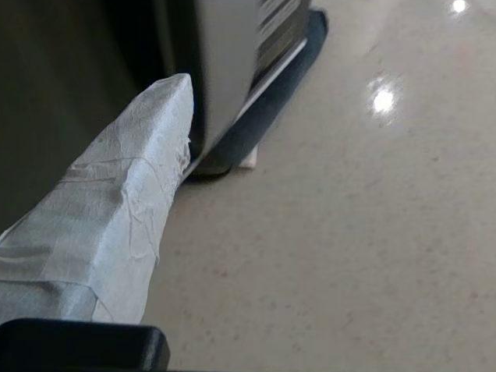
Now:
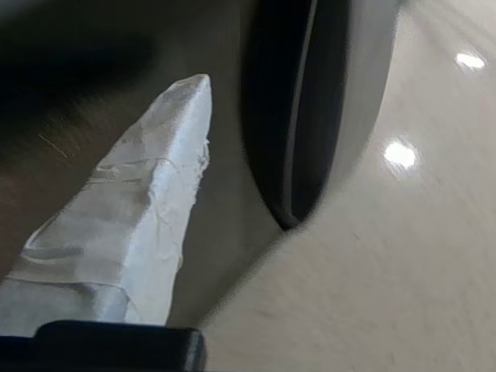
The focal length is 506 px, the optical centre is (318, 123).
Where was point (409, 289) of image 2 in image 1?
[373, 248]
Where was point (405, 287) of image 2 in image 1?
[369, 245]
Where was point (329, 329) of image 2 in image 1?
[286, 288]
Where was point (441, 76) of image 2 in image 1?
[420, 19]
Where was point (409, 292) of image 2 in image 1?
[373, 251]
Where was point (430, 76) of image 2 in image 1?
[409, 20]
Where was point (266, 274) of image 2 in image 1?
[222, 229]
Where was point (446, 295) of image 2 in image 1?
[411, 254]
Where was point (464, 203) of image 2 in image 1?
[436, 159]
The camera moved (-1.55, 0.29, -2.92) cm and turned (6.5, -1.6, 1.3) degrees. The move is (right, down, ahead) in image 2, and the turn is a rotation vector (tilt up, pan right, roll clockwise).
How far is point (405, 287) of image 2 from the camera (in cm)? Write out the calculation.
In image 1: (369, 245)
Lens distortion: small
Corrected for the turn = (369, 245) rotated by (-6.5, 1.6, -1.3) degrees = (389, 307)
Parallax in y = 307 − 287 = 20 px
Pixels from centre = 307 − 123 = 184 px
Depth = (focal length × move down − pixels from centre × move ahead) / parallax = (506 × 0.29 − 184 × (-2.92)) / 20 = (146.74 − (-537.28)) / 20 = 684.02 / 20 = 34.2 cm
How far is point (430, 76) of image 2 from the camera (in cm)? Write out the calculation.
In image 1: (409, 20)
Lens distortion: small
Corrected for the turn = (409, 20) rotated by (-6.5, 1.6, -1.3) degrees = (420, 76)
Parallax in x = 420 − 430 = -10 px
Pixels from centre = 420 − 318 = 102 px
Depth = (focal length × move right − pixels from centre × move ahead) / parallax = (506 × (-1.55) − 102 × (-2.92)) / (-10) = (-784.3 − (-297.84)) / (-10) = -486.46 / (-10) = 48.6 cm
